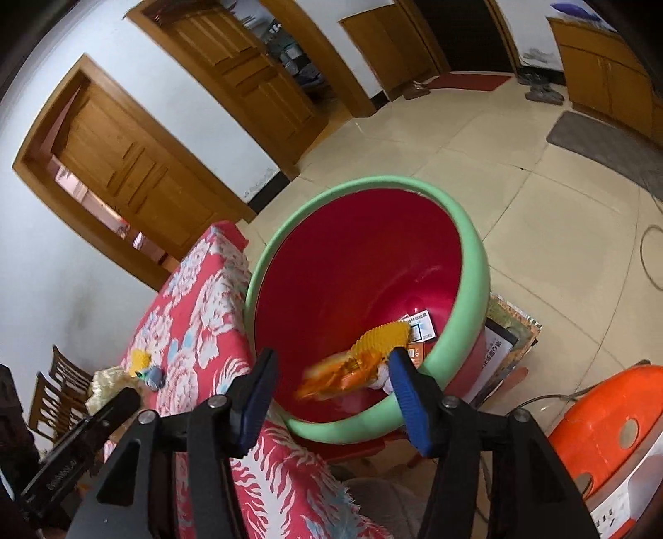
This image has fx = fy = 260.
[request] Where in the image do you see a green-rimmed red bin, and how far from the camera (in millimetres)?
[reply] x=473, y=257, 131 millimeters
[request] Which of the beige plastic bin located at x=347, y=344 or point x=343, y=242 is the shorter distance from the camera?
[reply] There isn't a beige plastic bin in this view.
